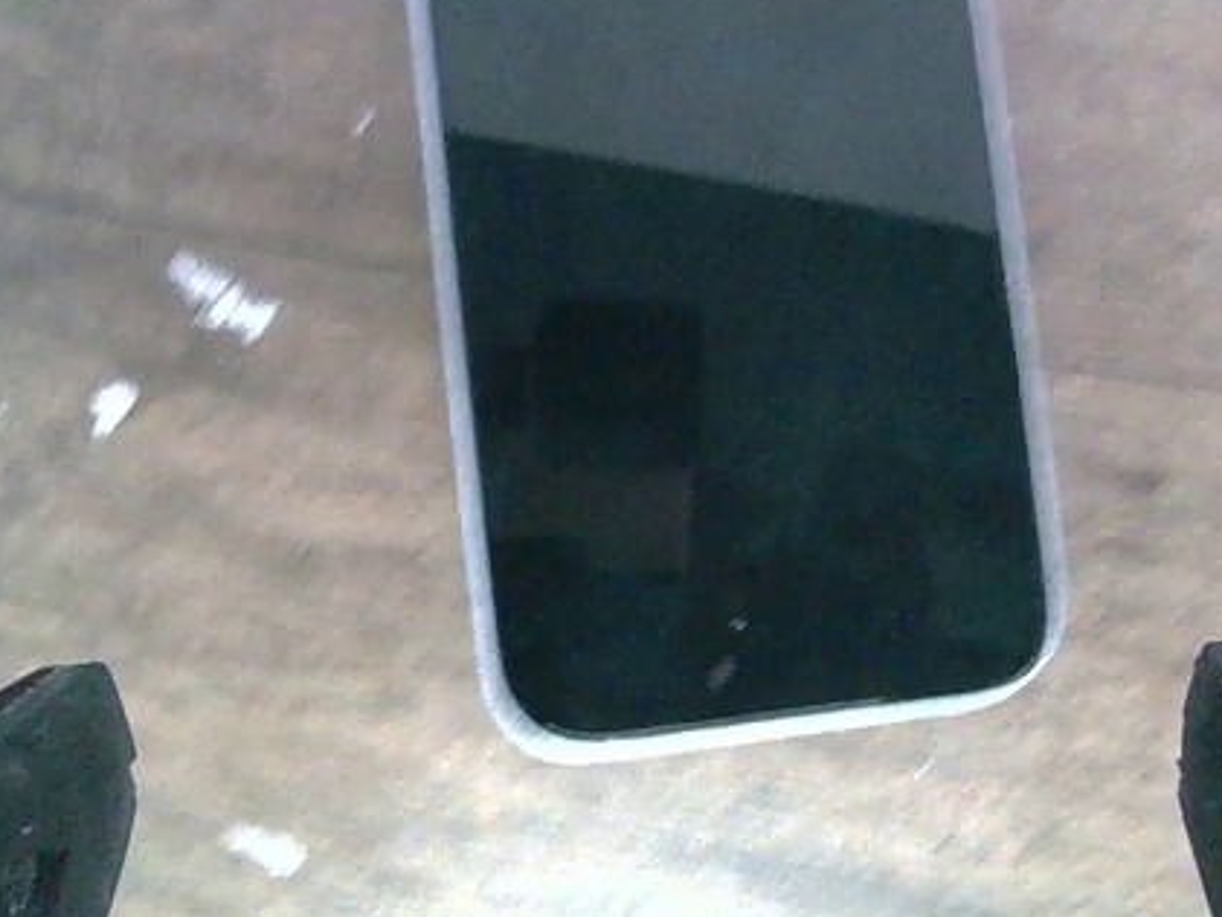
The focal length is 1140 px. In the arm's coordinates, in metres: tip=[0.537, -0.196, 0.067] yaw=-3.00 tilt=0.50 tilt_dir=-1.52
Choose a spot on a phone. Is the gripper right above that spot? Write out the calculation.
Phone: pixel (747, 413)
Spot straight below the gripper: (636, 626)
Error right in the image ≈ 0.014 m
Error up in the image ≈ 0.025 m
Image right, in the arm's axes = (cos(yaw), sin(yaw)) = (cos(-3.00), sin(-3.00)) = (-0.990, -0.141)
Image up, in the arm's axes = (-sin(yaw), cos(yaw)) = (0.141, -0.990)
Move = error right · image right + error up · image up = 0.014 · (-0.990, -0.141) + 0.025 · (0.141, -0.990) = (-0.010, -0.027) m
New position = tip + move = (0.537, -0.196) + (-0.010, -0.027) = (0.527, -0.223) m
Length of the move = √((-0.010)² + (-0.027)²) = 0.029 m
Lined up (within 0.02 m)? 0.029 ≥ 0.02, so no
